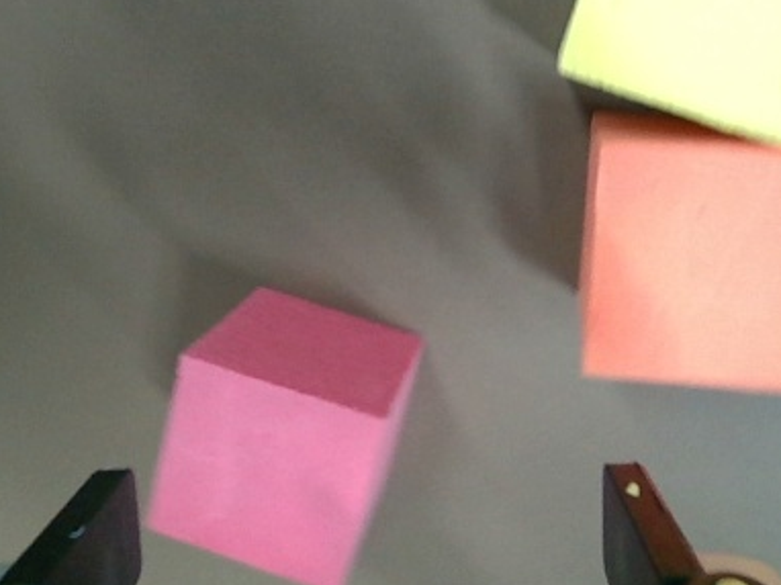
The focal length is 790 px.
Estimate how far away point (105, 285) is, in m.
0.28
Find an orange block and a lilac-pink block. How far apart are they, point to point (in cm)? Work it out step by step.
Orange block: at (720, 240), depth ≈ 18.5 cm
Lilac-pink block: at (289, 403), depth ≈ 21.3 cm
Gap in the image plane ≈ 11.5 cm
Depth gap = 21.3 - 18.5 = 2.8 cm
Straight-line distance = √(gap in the image plane² + depth gap²) = √(11.5² + 2.8²) = 11.8 cm
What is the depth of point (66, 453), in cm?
30.0
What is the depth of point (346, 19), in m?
0.25
